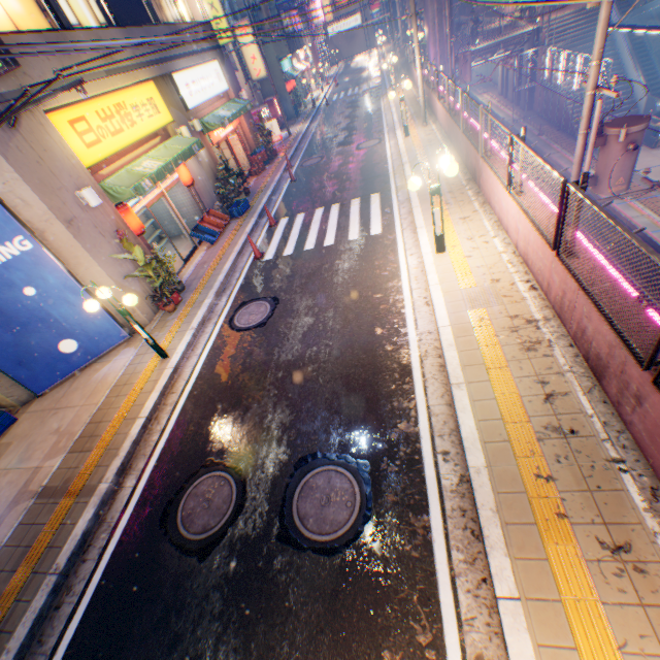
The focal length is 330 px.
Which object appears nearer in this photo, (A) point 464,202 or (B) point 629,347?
(B) point 629,347

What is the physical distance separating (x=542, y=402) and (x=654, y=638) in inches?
98.6

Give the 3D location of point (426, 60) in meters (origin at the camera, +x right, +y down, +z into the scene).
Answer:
(5.01, -14.01, 17.14)

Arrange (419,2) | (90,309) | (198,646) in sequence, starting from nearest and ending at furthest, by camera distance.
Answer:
(198,646) → (90,309) → (419,2)

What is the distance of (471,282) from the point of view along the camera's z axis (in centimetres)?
707

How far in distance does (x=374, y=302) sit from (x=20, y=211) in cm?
827

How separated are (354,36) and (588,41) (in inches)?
1982

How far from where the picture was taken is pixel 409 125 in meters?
17.1

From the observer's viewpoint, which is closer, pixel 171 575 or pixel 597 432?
pixel 597 432

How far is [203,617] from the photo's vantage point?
169 inches

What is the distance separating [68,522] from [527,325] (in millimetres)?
8733

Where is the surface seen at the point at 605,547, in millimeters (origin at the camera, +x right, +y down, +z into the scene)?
(2913, 2292, 3484)

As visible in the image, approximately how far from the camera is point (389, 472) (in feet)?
16.1

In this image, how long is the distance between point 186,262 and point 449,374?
35.5 feet

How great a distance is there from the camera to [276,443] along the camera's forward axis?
19.2ft

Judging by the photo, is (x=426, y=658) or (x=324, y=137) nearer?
(x=426, y=658)

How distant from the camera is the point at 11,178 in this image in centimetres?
712

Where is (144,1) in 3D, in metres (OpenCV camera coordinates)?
(-6.95, -12.32, 12.38)

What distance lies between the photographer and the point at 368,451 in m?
5.26

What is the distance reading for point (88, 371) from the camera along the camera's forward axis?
29.9ft

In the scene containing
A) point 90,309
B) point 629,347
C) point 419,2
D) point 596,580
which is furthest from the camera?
point 419,2

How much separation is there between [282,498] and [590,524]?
12.9ft

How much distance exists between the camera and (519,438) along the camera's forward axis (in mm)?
4504
